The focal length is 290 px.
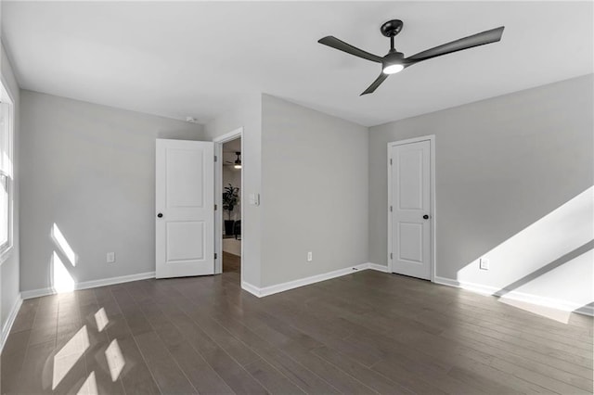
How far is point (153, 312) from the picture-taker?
2996 mm

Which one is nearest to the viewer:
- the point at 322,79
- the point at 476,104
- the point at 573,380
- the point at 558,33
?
the point at 573,380

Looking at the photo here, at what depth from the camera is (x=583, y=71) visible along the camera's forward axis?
296 centimetres

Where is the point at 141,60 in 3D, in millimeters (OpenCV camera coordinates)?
(-1467, -1292, 2701)

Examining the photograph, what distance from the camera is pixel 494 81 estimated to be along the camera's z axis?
3.16 metres

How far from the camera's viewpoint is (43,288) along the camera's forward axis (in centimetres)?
349

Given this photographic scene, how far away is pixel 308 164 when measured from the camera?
4062 mm

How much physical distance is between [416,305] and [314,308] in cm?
117

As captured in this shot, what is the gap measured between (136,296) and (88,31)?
9.18 ft

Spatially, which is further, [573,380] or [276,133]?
[276,133]

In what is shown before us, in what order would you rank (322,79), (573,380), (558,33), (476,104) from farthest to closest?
(476,104)
(322,79)
(558,33)
(573,380)

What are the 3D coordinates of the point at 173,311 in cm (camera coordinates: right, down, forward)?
(-131, 120, 302)

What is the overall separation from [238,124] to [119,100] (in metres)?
1.56

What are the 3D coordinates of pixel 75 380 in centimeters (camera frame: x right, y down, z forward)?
(-144, 120, 187)

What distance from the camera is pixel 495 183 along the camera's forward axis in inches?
142

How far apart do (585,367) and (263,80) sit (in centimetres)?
366

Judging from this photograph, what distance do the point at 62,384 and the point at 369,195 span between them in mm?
4444

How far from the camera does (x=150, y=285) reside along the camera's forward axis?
154 inches

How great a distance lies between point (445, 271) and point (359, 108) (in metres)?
2.61

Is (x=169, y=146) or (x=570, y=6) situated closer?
(x=570, y=6)

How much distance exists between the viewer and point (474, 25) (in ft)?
7.13

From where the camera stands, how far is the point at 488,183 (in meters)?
3.67

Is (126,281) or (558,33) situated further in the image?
(126,281)
